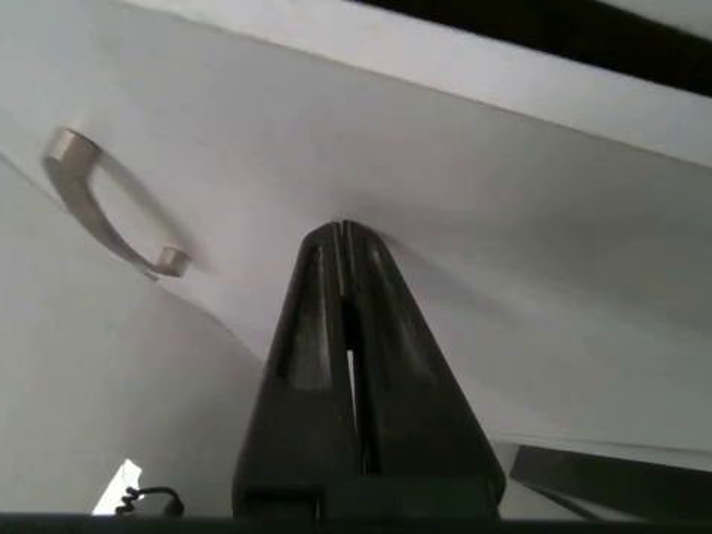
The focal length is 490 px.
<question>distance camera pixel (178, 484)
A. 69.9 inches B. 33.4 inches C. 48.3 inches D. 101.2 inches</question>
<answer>B. 33.4 inches</answer>
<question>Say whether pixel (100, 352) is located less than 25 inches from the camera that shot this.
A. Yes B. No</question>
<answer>B. No</answer>
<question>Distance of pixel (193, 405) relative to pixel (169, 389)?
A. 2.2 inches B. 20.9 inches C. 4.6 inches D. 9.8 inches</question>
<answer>A. 2.2 inches</answer>
